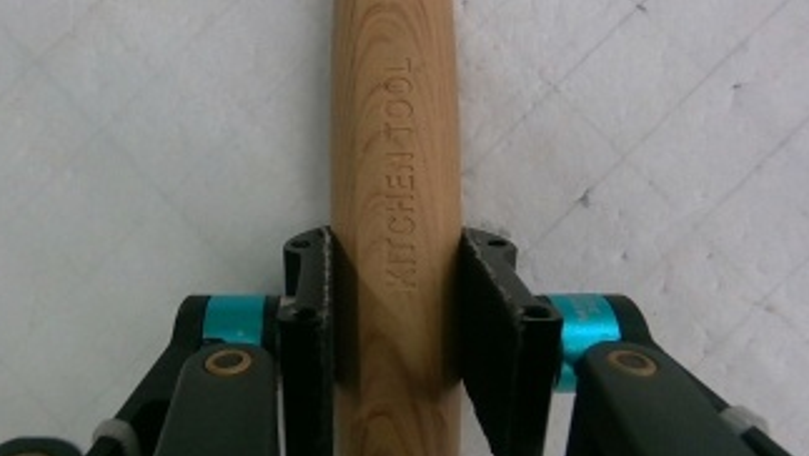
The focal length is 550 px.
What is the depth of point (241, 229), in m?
0.11
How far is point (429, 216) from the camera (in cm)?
8.2
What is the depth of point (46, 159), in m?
0.11
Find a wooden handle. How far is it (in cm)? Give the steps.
Pixel: (394, 126)
Opposite edges: (331, 221), (459, 221)
Size in pixels = 459 - 331 = 128 px
True size ≈ 2.0 cm
Depth = focal length × true size / size in pixels = 550 × 2.0 / 128 = 8.6 cm
